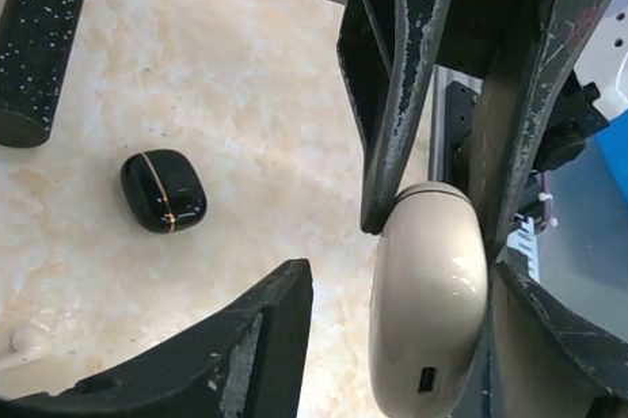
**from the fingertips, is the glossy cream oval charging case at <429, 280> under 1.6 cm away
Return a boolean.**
false

